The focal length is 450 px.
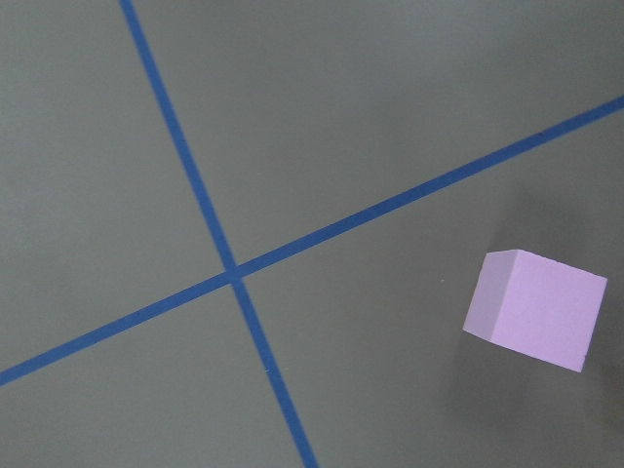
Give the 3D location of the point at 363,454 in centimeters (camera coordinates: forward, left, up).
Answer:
(34.6, -3.9, -16.7)

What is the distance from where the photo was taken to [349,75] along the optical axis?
374 millimetres

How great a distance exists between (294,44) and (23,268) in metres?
0.288

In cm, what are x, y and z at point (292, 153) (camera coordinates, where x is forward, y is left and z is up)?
(36.8, 1.6, 6.7)

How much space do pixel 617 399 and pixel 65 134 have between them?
48.6cm

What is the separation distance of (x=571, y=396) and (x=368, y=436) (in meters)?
0.159

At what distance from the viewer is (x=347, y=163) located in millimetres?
367

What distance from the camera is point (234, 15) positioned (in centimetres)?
38.2

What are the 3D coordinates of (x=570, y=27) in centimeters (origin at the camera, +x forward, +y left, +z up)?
(37.2, -21.4, 17.2)

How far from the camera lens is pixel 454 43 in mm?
374

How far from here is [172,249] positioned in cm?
36.4

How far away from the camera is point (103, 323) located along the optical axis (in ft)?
1.181

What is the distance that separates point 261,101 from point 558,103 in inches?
9.50

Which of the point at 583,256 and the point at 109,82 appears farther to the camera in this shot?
the point at 109,82

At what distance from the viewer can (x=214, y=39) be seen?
1.247ft

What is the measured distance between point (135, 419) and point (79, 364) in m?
0.062

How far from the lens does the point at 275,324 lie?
1.169 feet

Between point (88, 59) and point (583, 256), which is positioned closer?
point (583, 256)

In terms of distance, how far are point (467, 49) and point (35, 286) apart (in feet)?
1.317

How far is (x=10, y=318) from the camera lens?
36.2 centimetres

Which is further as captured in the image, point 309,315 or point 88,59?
point 88,59
